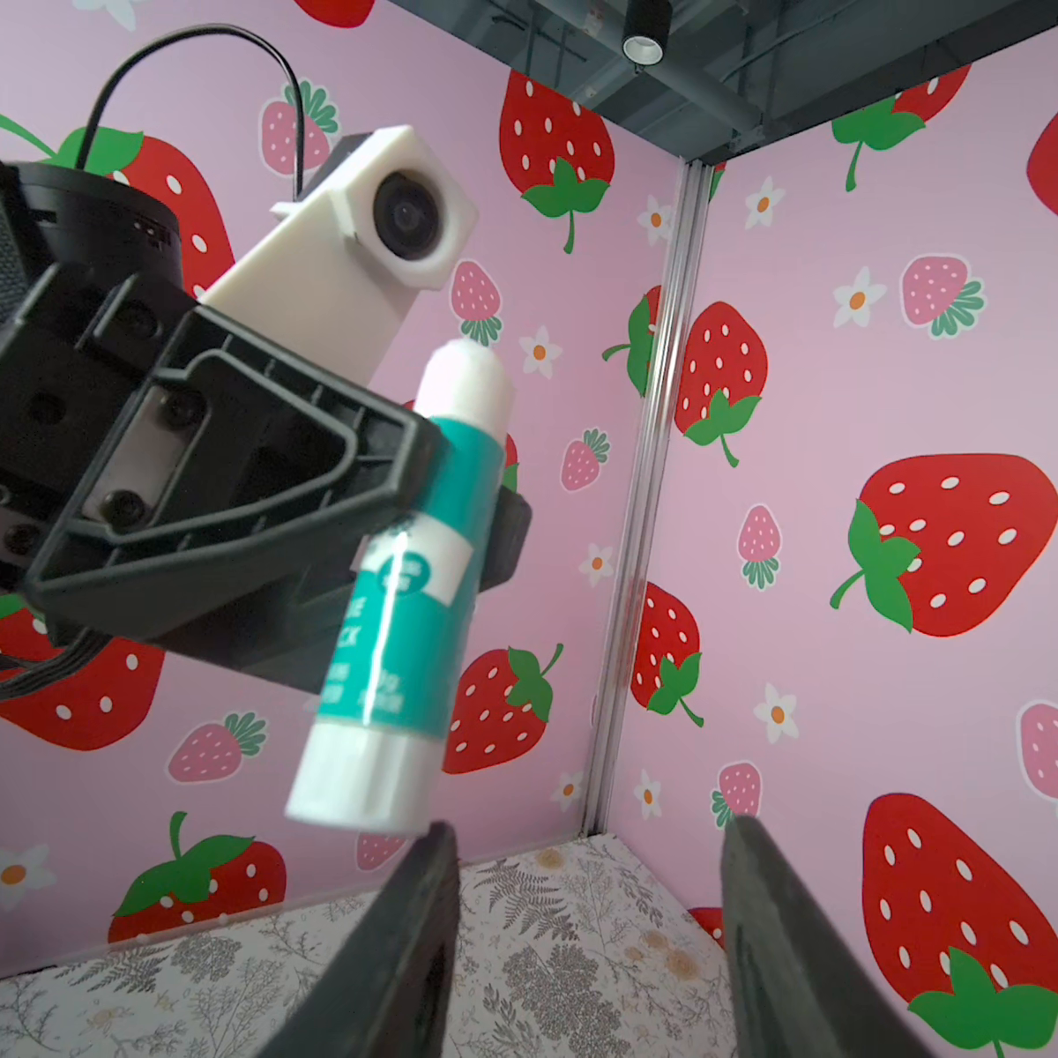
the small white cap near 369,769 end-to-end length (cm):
2.0
